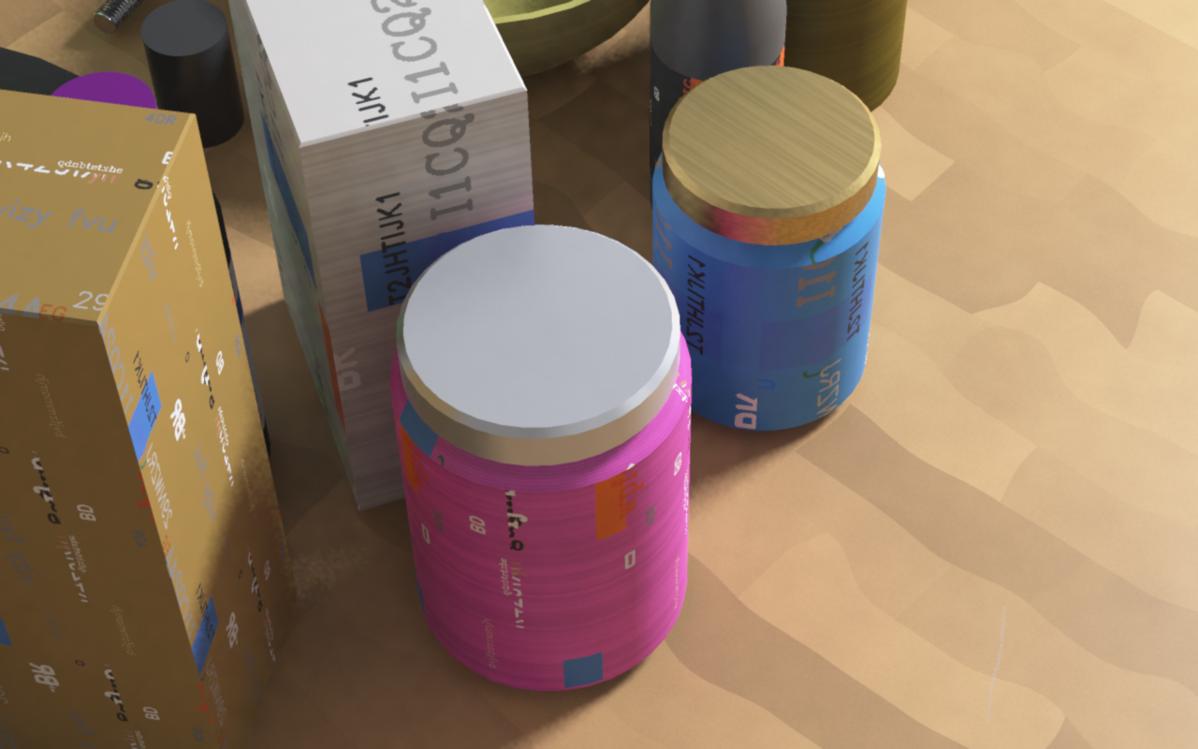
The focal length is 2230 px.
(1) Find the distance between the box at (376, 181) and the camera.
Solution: 589 millimeters
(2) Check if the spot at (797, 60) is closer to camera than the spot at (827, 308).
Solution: no
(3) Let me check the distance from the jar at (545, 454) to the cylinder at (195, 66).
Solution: 272 millimeters
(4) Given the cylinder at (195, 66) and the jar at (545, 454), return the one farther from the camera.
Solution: the cylinder
